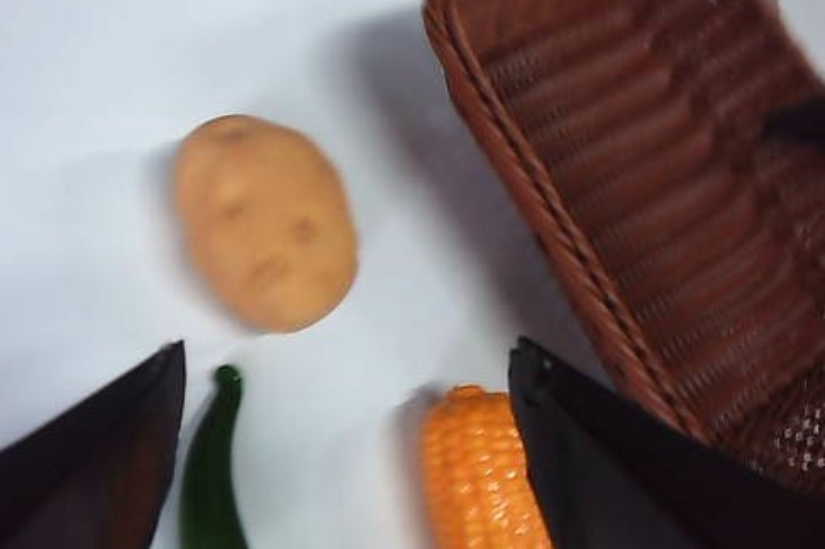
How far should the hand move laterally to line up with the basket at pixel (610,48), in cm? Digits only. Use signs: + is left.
-14.4
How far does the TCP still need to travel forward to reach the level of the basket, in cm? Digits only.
31.7
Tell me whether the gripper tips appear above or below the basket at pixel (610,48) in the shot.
below
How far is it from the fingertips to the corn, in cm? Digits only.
17.4
